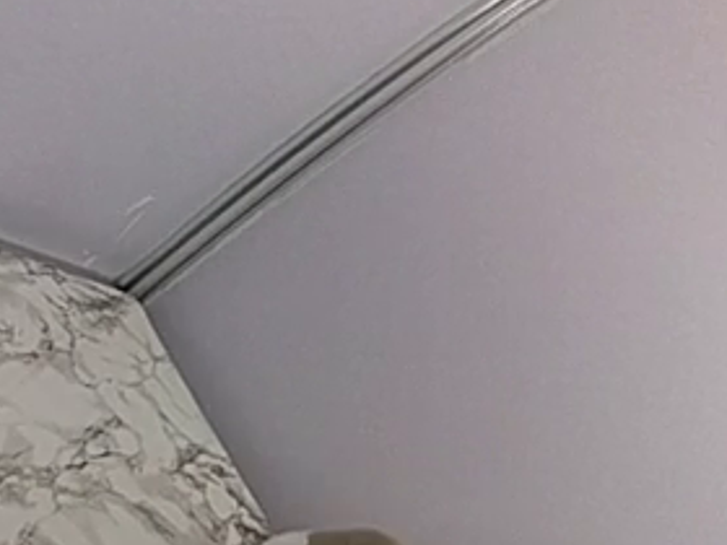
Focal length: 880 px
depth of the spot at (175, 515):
69 cm.
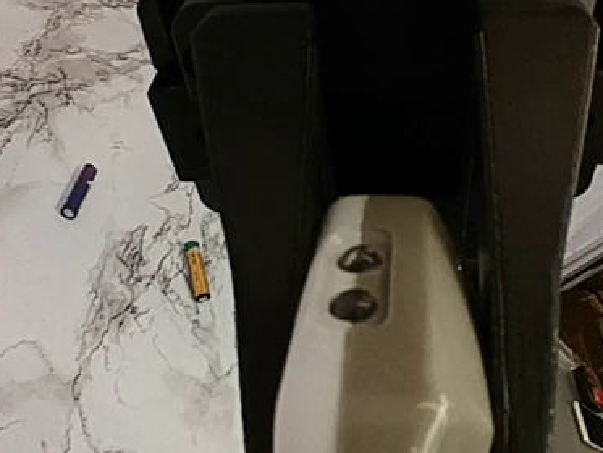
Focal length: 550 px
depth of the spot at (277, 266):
7 cm.
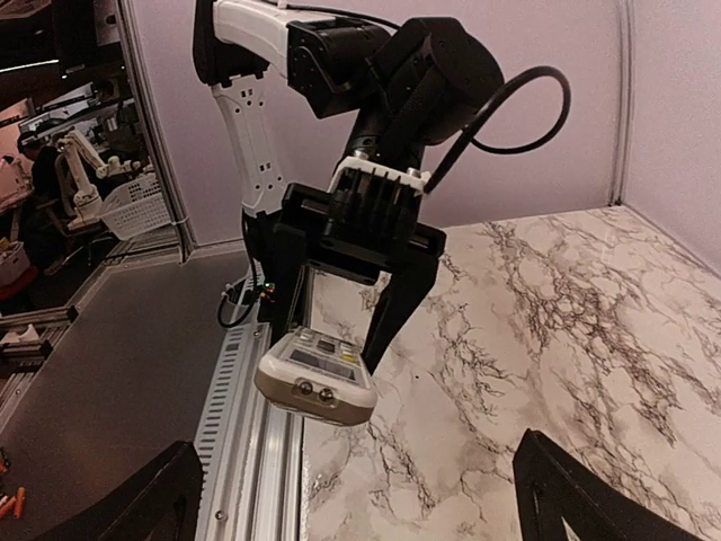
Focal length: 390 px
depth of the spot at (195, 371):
49 cm.
